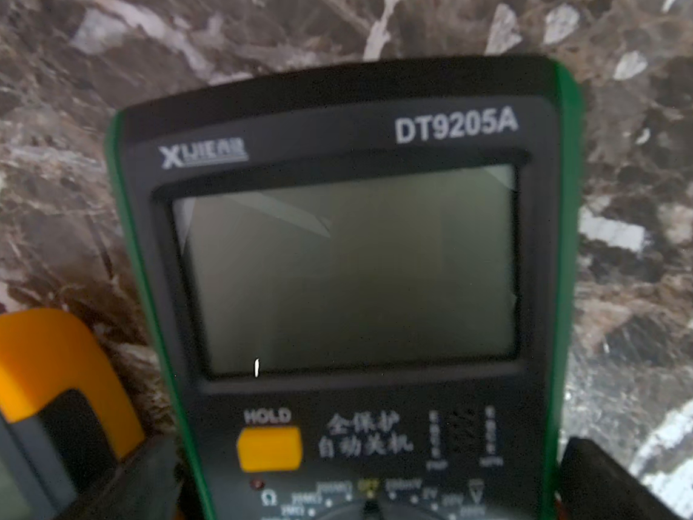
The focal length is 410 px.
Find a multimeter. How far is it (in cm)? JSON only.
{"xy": [348, 208], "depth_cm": 7.4}
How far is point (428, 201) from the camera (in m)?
0.072
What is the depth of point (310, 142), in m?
0.069
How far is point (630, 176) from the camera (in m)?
0.095
